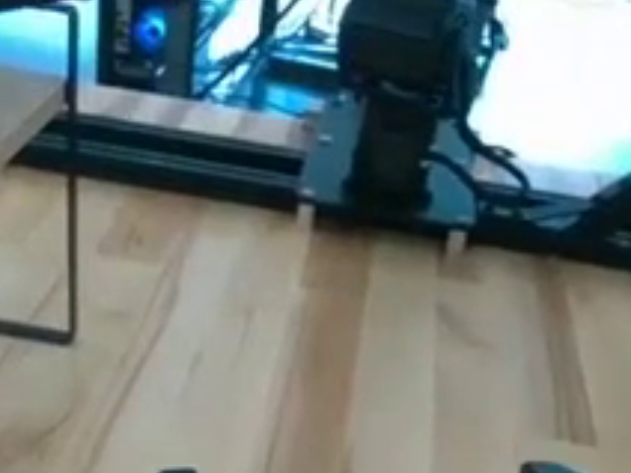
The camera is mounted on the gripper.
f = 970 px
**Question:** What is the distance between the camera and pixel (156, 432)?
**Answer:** 462 millimetres

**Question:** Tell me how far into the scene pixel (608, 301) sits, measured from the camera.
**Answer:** 652 millimetres

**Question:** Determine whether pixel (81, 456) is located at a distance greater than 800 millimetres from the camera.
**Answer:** no

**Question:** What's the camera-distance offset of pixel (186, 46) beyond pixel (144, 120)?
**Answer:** 1387 millimetres

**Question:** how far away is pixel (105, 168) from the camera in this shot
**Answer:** 715 millimetres

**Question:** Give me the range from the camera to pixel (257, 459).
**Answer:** 457 millimetres

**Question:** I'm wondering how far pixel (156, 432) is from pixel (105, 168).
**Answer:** 302 millimetres

